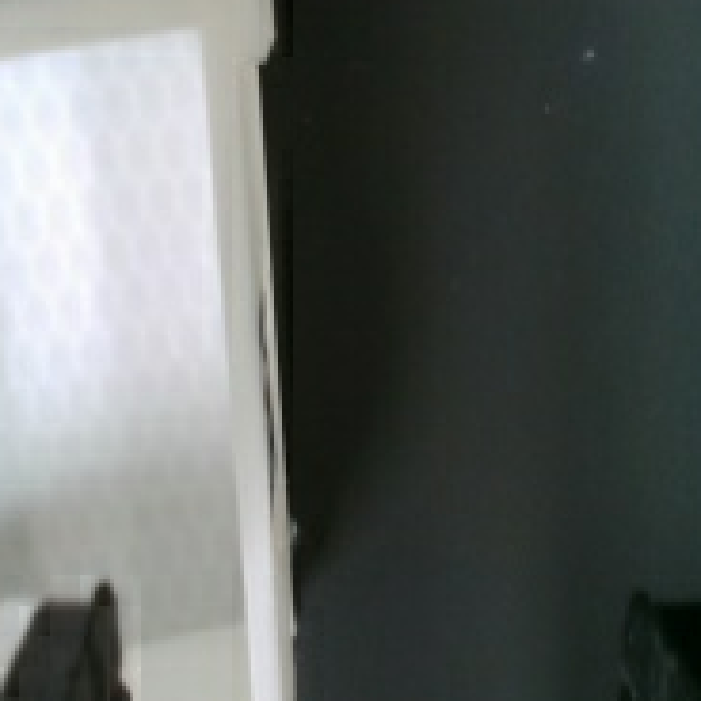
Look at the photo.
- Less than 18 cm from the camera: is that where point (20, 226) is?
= Yes.
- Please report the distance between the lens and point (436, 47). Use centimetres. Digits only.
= 12.4
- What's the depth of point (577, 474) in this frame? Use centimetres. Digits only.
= 14.5
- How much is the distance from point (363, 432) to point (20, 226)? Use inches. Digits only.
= 3.0
